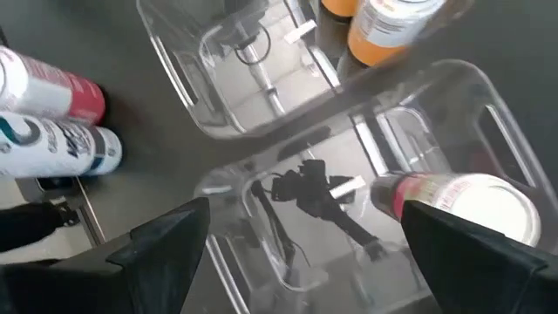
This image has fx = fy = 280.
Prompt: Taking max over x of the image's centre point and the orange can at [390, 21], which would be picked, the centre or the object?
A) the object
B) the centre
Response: A

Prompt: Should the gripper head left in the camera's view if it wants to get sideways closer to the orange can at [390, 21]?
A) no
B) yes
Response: A

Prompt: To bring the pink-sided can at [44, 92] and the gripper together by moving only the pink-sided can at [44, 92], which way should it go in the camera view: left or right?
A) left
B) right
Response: B

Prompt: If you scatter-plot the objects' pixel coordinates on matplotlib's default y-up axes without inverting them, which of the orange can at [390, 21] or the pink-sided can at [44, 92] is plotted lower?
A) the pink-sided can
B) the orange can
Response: B

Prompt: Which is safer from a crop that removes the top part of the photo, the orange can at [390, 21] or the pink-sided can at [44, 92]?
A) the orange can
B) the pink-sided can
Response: B

